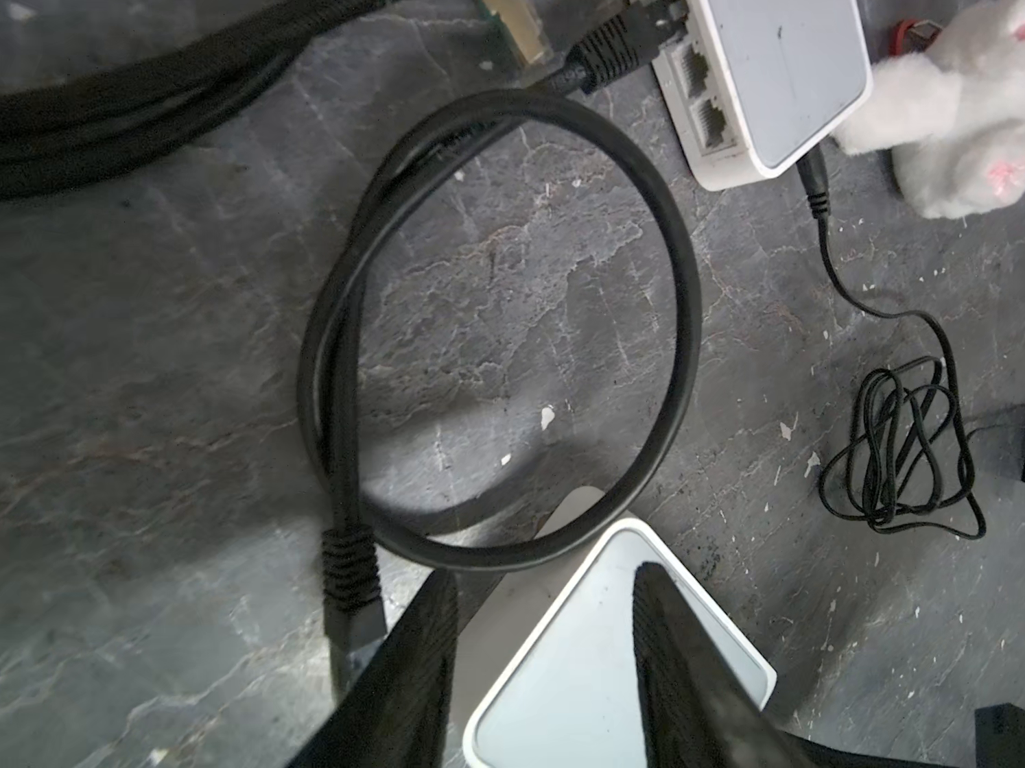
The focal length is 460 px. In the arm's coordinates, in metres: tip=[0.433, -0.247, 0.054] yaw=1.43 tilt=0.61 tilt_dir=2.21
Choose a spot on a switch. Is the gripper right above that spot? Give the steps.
Switch: at (601, 657)
Where the gripper would land: (477, 522)
Gap right in the picture ~ 0.028 m
Gap up in the picture ~ -0.033 m
Picture right, in the arm's axes = (cos(yaw), sin(yaw)) = (cos(1.43), sin(1.43)) = (0.140, 0.990)
Picture up, in the arm's axes = (-sin(yaw), cos(yaw)) = (-0.990, 0.140)
Move = gap right * picture right + gap up * picture up = 0.028 * (0.140, 0.990) + (-0.033) * (-0.990, 0.140) = (0.037, 0.023) m
New position = tip + move = (0.433, -0.247) + (0.037, 0.023) = (0.470, -0.224) m
Length of the move = sqrt(0.037**2 + 0.023**2) = 0.044 m
Lined up (within 0.02 m)? 0.044 >= 0.02, so no
